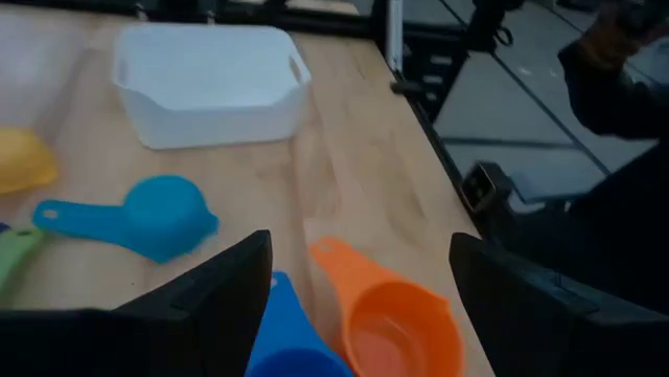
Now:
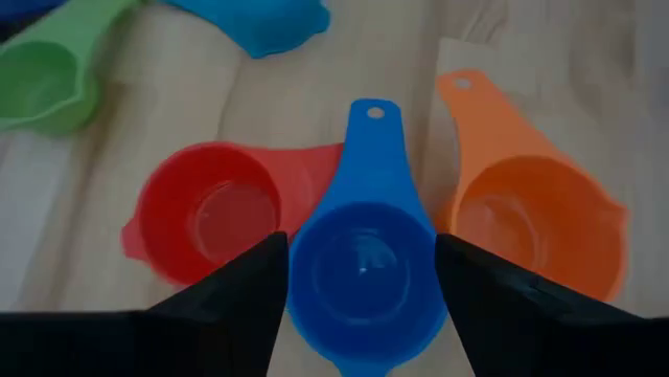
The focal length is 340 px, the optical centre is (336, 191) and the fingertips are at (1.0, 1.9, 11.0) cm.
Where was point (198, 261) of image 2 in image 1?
out of view
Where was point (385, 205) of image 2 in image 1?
[296, 350]
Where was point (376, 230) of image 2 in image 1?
[297, 373]
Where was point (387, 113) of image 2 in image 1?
[280, 282]
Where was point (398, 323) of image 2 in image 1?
out of view
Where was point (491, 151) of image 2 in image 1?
[356, 289]
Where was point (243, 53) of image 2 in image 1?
[149, 262]
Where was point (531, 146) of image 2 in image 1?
[379, 277]
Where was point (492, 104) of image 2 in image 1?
[348, 257]
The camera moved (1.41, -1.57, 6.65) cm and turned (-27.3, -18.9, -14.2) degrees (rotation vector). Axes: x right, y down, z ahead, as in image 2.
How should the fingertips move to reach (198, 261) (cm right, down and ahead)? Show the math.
In image 1: out of view, so can't triangulate
Estimated depth ≈ 18.4 cm
Right of the camera = (x - centre x) × depth / focal length = (198 - 336) × 18.4 / 340 = -7.5 cm
Down from the camera = (y - centre y) × depth / focal length = (261 - 191) × 18.4 / 340 = 3.8 cm
From the fingertips = (right, down, depth) - fingertips = (-7.5, 3.8, 18.4) - (1.0, 1.9, 11.0) = (-8.5, 1.9, 7.4) cm
Is that point where the fingertips would close? no
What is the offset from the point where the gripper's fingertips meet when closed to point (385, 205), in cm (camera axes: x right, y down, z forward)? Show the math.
In image 1: (296, 350)
Lens distortion: small
Without the rotation = (296, 350) rotated by (27.3, 18.9, 14.2) degrees = (393, 179)
Disparity in y = 179 - 205 = -26 px
Pixels from centre = 179 - 191 = -12 px
Depth = (focal length × move down - pixels from centre × move ahead) / disparity = (340 × (-1.57) - (-12) × 6.65) / (-26) = (-533.8 - (-79.8)) / (-26) = -454 / (-26) = 17.5 cm
Right of the camera = (x - centre x) × depth / focal length = (385 - 336) × 17.5 / 340 = 2.5 cm
Down from the camera = (y - centre y) × depth / focal length = (205 - 191) × 17.5 / 340 = 0.7 cm
From the fingertips = (right, down, depth) - fingertips = (2.5, 0.7, 17.5) - (1.0, 1.9, 11.0) = (1.5, -1.2, 6.5) cm
Is that point where the fingertips would close? no
